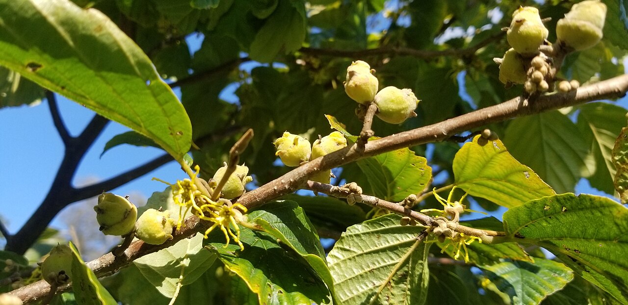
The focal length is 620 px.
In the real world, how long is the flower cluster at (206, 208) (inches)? approx. 1.1 inches
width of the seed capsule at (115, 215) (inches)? approx. 0.4 inches
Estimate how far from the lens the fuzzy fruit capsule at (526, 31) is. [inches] approx. 6.1 inches
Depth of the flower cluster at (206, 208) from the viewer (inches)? approx. 6.2 inches
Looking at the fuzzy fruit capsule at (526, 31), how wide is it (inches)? approx. 0.4 inches
